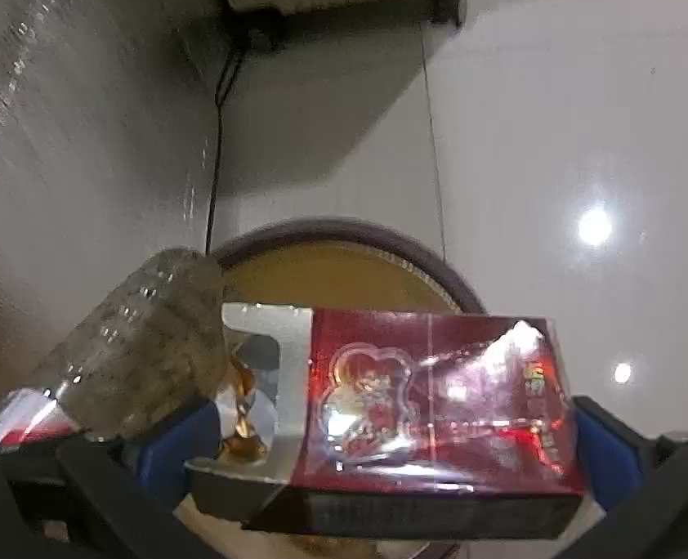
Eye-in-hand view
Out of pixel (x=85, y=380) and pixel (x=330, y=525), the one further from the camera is pixel (x=85, y=380).
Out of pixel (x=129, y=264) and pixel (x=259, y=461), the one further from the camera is pixel (x=129, y=264).
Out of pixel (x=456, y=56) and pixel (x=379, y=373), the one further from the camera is pixel (x=456, y=56).
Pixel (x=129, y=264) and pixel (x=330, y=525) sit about 0.481 m from each other.
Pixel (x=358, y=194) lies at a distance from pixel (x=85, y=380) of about 0.547 m.
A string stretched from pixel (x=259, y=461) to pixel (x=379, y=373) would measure 0.031 m.
